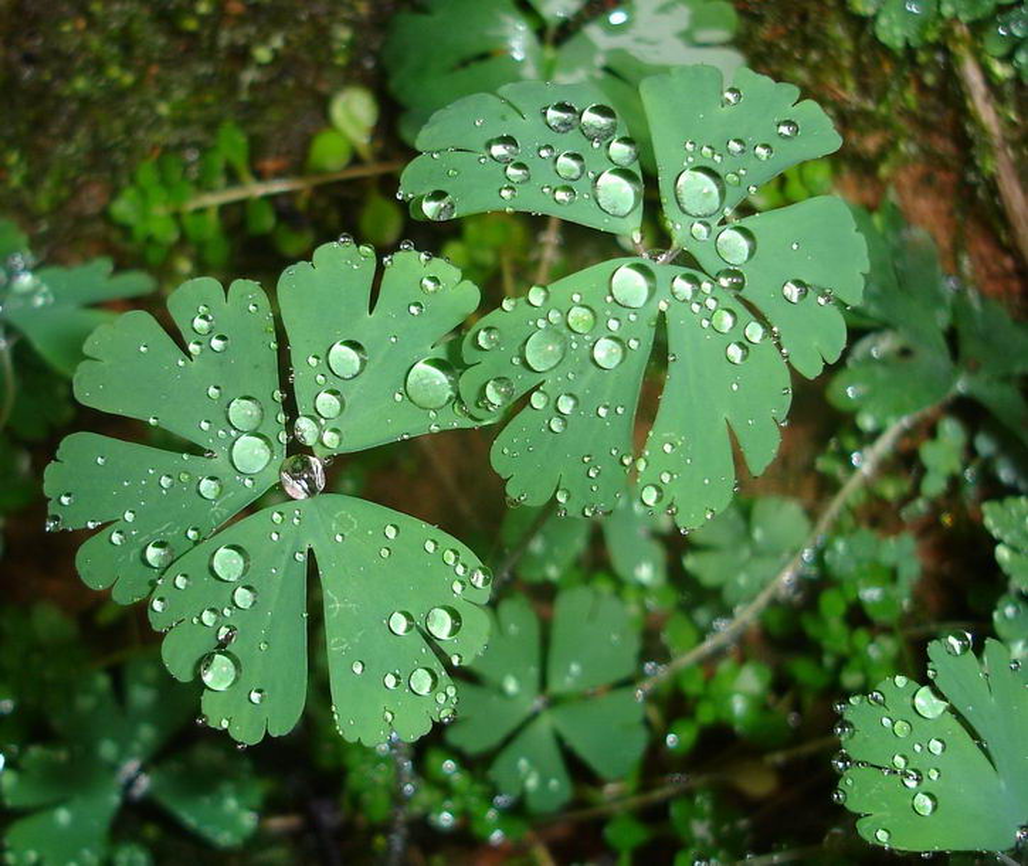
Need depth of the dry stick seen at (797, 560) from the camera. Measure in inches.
6.6 in

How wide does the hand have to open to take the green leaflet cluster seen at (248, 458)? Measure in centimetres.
5.1 cm

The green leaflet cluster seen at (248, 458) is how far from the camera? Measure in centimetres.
13.0 cm

